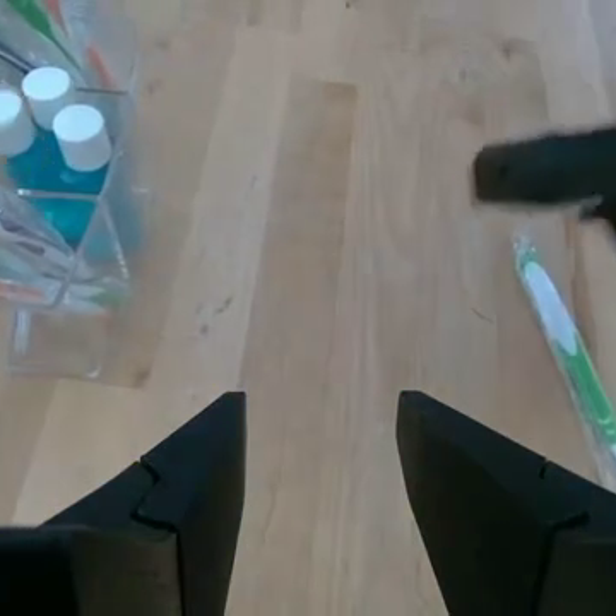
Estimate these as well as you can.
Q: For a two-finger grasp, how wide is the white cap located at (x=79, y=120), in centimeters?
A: Roughly 2.0 centimeters.
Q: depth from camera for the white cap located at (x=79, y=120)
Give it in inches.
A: The depth is 9.5 inches.
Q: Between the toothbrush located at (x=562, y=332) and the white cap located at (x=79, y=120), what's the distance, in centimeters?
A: About 27.6 centimeters apart.
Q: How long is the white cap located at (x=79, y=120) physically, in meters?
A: I'd say 0.029 meters.
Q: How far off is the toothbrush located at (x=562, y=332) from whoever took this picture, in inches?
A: Close to 12.3 inches.
